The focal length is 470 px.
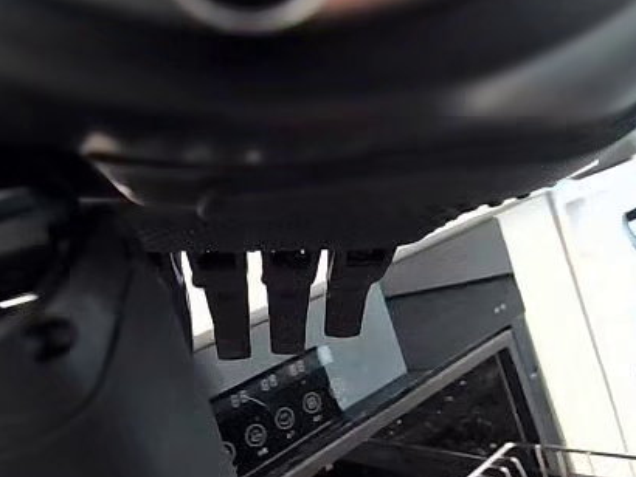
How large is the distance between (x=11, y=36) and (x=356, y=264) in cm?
9.7

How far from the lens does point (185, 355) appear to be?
0.220 ft

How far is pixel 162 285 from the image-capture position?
6.4cm

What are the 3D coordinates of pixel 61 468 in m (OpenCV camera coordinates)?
(-0.028, 0.025, 0.046)

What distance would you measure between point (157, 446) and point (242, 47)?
4.8 cm

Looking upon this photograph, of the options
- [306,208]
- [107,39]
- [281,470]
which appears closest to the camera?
[107,39]

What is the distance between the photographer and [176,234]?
75 mm

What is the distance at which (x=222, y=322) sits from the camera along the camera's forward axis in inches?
5.59

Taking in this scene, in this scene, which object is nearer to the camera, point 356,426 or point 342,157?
point 342,157

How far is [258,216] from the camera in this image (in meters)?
0.071

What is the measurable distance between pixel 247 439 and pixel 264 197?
0.301m

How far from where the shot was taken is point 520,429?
1.525 ft

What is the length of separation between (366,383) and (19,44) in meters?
0.380

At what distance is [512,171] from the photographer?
0.221 feet

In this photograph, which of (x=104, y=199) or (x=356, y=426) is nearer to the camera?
(x=104, y=199)

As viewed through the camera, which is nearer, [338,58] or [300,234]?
[338,58]

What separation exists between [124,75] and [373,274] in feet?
0.319

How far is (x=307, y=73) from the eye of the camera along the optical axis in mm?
51

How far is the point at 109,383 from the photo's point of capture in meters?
0.050

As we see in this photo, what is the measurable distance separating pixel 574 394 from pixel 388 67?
0.529 m

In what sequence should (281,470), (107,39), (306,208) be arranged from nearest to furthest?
(107,39)
(306,208)
(281,470)

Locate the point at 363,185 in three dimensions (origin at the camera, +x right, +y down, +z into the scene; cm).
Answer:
(0.6, -0.7, 6.4)

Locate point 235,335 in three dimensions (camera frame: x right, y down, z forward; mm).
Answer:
(-27, 32, 149)
